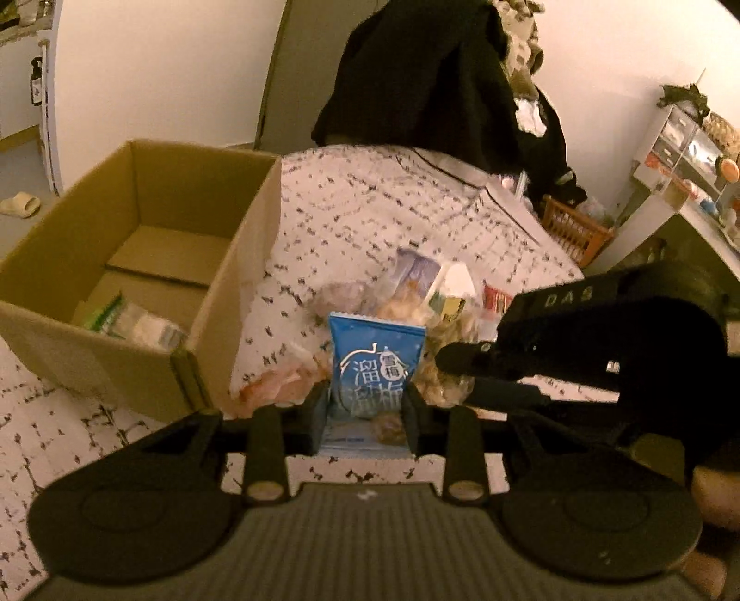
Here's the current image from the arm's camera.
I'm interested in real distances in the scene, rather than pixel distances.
Compute the norm of the vector from the spot at pixel [549, 263] to the spot at pixel [583, 193]. Answer: Roughly 31.1cm in a straight line.
How much distance separates the camera from the blue packet at [375, 370]? Answer: 13.7cm or so.
how far apart the spot at pixel [284, 142] and the blue packet at [375, 370] Answer: I'd say 145.2cm.
Tell me the distance between the camera and the spot at pixel [453, 357]. Answer: Maybe 17.0cm.
Taking 50cm as the threshold, is the spot at pixel [186, 234] beyond it from the camera? Write 1 for yes and 0 for no. Answer: 0
